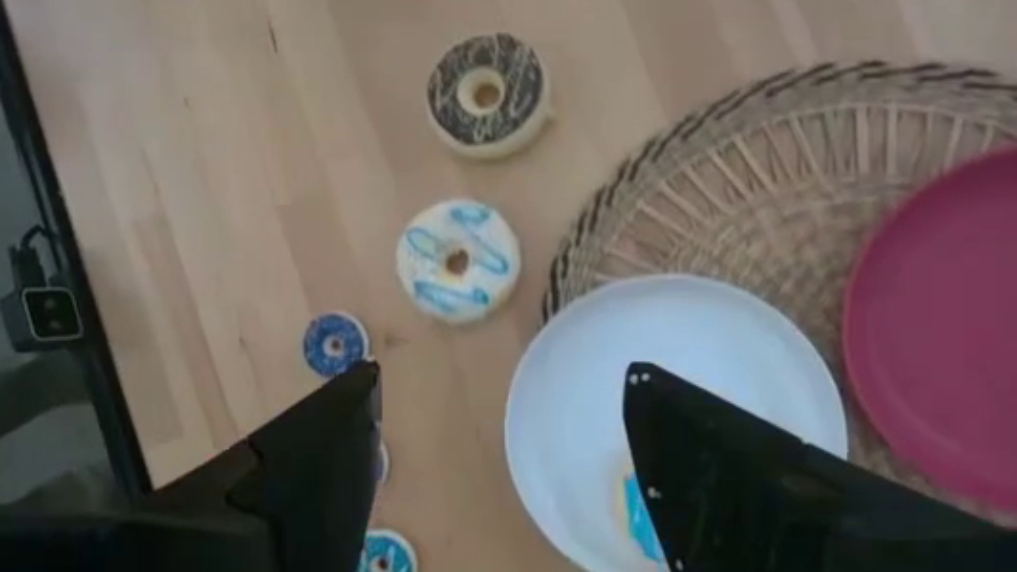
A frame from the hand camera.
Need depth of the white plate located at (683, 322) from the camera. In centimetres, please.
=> 37.7 centimetres.
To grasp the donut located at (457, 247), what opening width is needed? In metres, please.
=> 0.081 metres.
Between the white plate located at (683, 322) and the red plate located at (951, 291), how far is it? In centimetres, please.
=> 14.7 centimetres.
